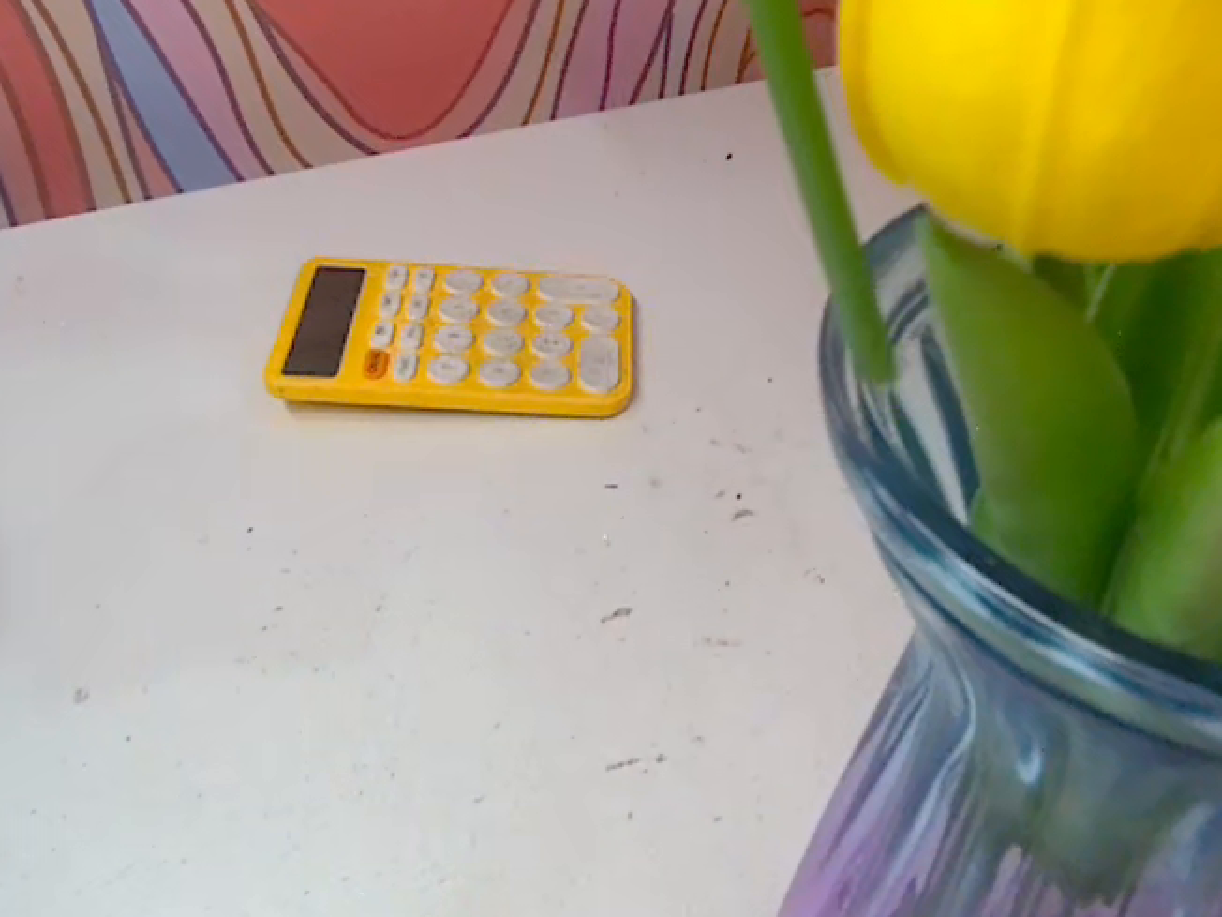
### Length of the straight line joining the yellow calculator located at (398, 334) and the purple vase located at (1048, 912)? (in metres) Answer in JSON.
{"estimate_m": 0.388}

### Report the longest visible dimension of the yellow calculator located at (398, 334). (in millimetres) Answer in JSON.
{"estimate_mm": 140}

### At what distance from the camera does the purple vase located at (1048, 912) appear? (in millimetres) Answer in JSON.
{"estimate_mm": 171}

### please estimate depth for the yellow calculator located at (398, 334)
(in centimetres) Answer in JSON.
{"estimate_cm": 50.6}

